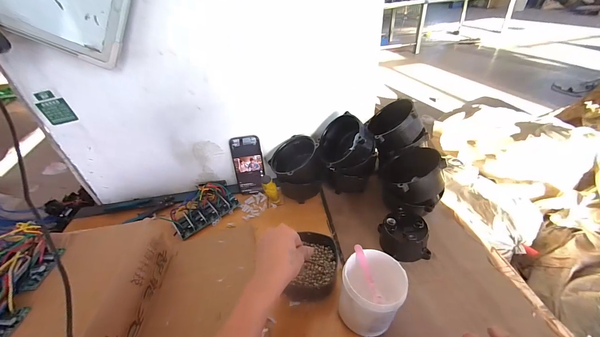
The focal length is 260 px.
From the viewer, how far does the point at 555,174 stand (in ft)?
3.949

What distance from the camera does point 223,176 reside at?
2.461ft

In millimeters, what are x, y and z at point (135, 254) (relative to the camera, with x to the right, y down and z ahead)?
(-287, 150, 450)

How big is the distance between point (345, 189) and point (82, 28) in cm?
61.3

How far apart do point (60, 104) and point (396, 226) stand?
79.4 centimetres

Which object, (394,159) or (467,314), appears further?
(394,159)

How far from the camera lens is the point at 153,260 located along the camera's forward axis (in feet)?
1.593

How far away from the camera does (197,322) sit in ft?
1.505

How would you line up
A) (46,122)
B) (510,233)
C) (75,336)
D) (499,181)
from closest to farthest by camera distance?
1. (75,336)
2. (46,122)
3. (510,233)
4. (499,181)

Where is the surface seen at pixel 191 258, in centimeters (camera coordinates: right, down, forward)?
(-23.4, 19.4, 55.6)

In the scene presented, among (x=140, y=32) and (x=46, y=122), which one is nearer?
(x=140, y=32)

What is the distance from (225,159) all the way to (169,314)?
38.6cm

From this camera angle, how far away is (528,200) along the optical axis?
1182 mm

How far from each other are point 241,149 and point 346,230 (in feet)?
1.103

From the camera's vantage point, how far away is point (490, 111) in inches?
56.75

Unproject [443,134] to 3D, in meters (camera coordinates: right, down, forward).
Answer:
(0.893, -0.209, 1.605)

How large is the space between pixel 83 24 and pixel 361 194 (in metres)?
0.660

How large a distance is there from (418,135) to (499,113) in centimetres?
113.8

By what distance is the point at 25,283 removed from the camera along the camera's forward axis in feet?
1.378

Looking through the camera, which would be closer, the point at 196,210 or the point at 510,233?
the point at 196,210

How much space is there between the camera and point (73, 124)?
615 millimetres

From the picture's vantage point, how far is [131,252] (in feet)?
1.458

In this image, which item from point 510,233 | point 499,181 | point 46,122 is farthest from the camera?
point 499,181
